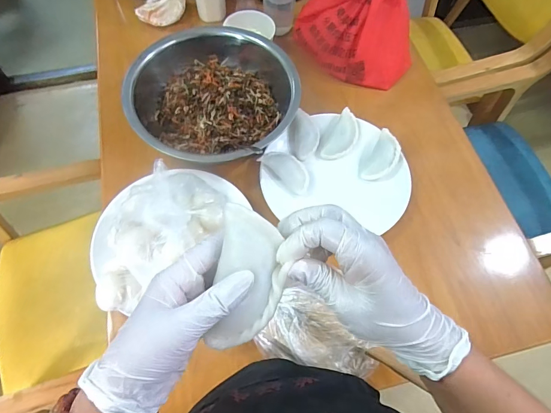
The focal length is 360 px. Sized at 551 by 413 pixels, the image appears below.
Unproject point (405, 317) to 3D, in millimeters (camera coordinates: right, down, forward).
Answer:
(92, 79, 257)

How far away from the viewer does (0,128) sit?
5.394 feet

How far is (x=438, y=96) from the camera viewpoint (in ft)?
2.873

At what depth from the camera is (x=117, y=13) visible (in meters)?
1.002

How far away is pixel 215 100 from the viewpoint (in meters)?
0.721

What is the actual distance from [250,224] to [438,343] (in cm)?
16.4

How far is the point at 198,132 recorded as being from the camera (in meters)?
0.731

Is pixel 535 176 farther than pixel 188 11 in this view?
Yes

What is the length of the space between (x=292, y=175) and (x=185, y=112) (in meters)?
0.256

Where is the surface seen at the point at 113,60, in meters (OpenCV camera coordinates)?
(-0.385, -0.347, 0.862)

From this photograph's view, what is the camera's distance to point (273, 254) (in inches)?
10.88

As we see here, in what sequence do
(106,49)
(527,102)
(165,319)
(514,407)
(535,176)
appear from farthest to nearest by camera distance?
(527,102)
(535,176)
(106,49)
(514,407)
(165,319)

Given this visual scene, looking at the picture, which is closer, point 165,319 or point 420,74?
point 165,319

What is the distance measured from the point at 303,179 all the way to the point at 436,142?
321 millimetres

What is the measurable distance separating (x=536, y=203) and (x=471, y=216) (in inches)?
20.91

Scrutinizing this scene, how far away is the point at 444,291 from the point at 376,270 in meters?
0.467

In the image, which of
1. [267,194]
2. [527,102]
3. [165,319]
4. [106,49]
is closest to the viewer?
[165,319]

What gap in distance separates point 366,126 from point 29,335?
0.970 meters

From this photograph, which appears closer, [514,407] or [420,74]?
[514,407]

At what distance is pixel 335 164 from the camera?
751 millimetres

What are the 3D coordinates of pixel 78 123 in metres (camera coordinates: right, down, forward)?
(-0.966, -0.406, 1.776)

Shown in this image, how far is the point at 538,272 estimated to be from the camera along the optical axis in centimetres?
65.6

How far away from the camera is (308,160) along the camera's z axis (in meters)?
0.749
